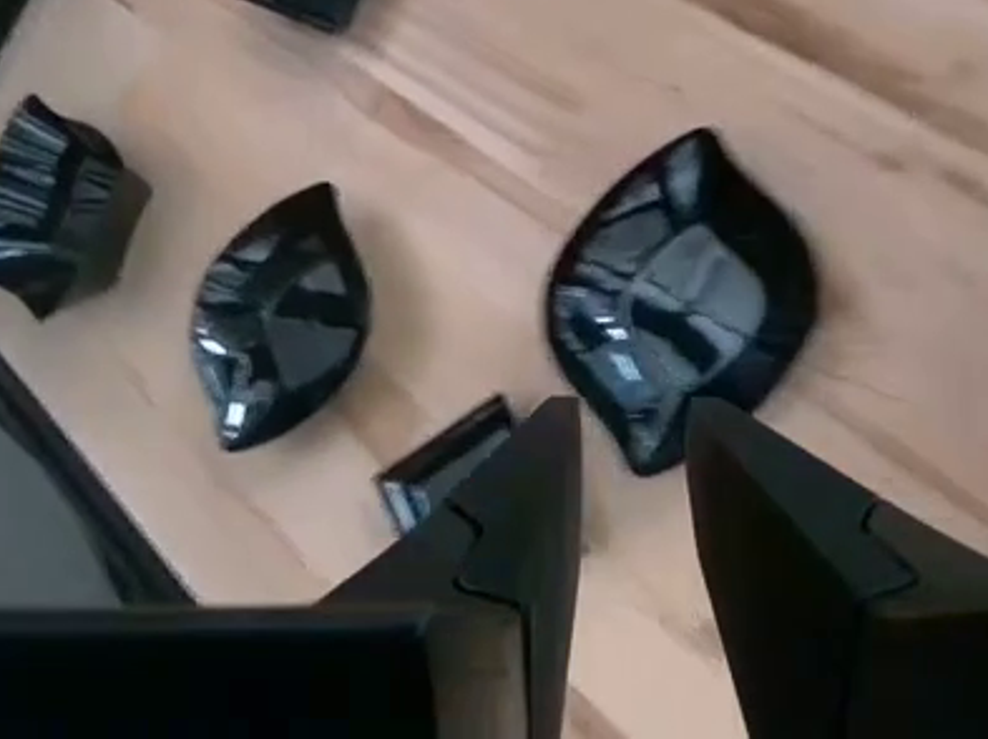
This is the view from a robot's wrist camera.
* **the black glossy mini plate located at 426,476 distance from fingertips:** 8 inches
